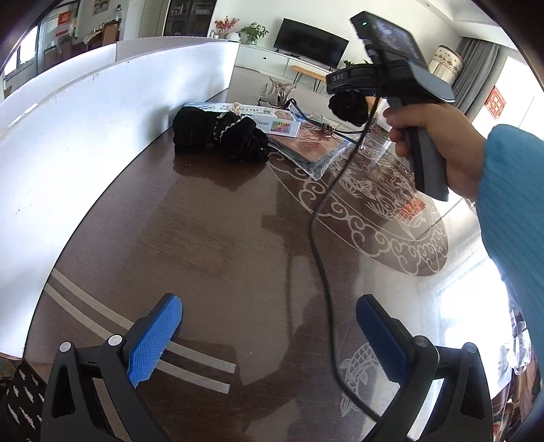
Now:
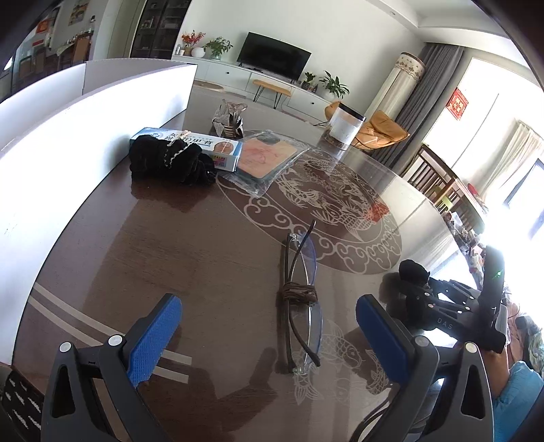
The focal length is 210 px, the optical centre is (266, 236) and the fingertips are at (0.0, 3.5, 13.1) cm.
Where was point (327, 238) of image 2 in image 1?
[382, 233]
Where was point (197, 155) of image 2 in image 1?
[251, 130]
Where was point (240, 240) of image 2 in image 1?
[295, 229]
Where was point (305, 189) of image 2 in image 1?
[359, 178]
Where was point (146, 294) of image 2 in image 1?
[181, 288]
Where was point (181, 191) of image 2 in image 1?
[229, 170]
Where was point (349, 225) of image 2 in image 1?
[402, 220]
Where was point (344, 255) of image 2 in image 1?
[399, 254]
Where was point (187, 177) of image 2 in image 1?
[239, 153]
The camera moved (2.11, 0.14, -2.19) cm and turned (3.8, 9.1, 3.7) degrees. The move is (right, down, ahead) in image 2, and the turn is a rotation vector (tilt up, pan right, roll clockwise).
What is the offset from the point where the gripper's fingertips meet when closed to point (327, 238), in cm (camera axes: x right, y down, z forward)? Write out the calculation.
Same point in image 1: (382, 233)
Lens distortion: too large to triangulate
Depth ≈ 25.1 cm
Right of the camera ≈ 7.5 cm
Down from the camera ≈ 0.3 cm
Offset = (right, down, depth) - fingertips = (7.5, 0.3, 25.1) - (0.0, 3.5, 13.1) = (7.5, -3.2, 12.0) cm
Between the fingers? no
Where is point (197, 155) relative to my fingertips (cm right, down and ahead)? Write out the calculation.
Same point in image 1: (251, 130)
Lens distortion: too large to triangulate
Depth ≈ 19.4 cm
Right of the camera ≈ -7.1 cm
Down from the camera ≈ -8.2 cm
Offset = (right, down, depth) - fingertips = (-7.1, -8.2, 19.4) - (0.0, 3.5, 13.1) = (-7.1, -11.7, 6.3) cm
Between the fingers? no
